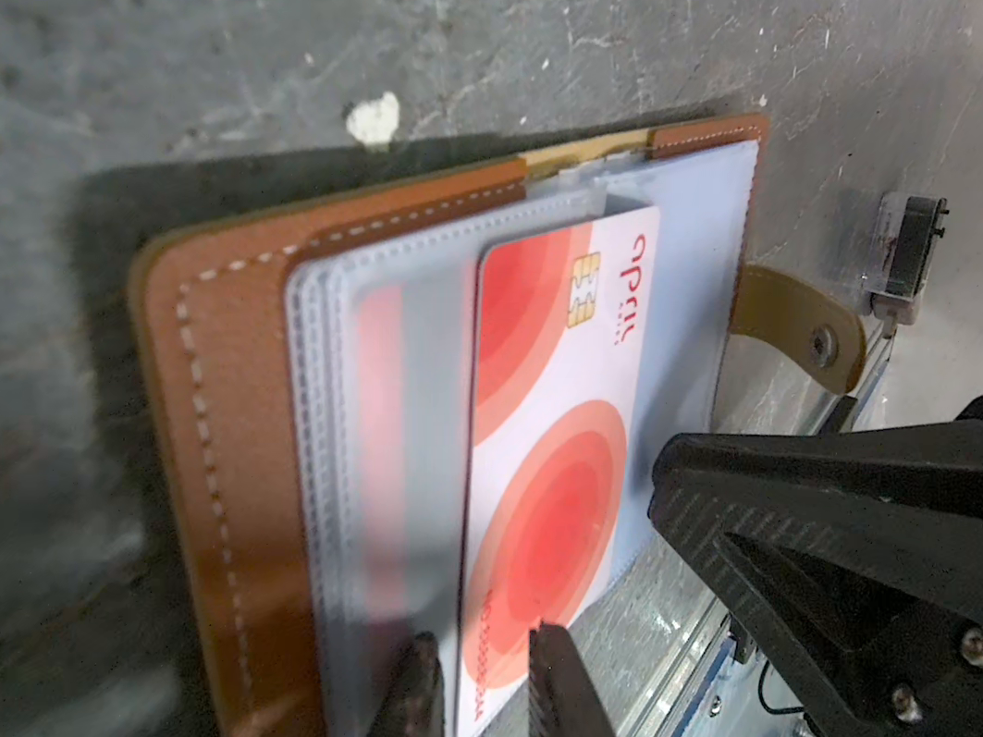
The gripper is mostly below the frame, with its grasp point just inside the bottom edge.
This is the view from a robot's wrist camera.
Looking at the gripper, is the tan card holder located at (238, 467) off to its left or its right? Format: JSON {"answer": "left"}
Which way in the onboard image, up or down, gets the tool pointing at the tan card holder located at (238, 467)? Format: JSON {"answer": "up"}
